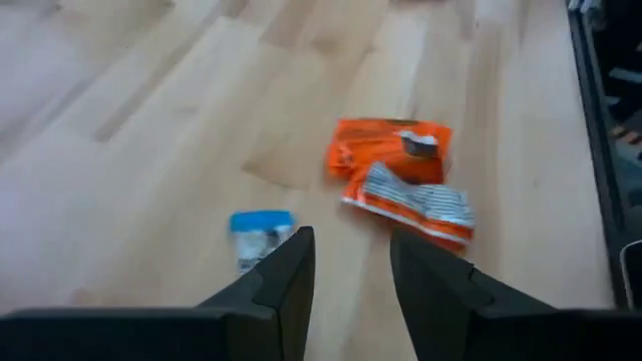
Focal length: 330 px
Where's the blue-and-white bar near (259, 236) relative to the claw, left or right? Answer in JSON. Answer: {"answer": "left"}
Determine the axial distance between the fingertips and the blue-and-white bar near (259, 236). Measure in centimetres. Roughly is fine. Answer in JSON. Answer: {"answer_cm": 6}
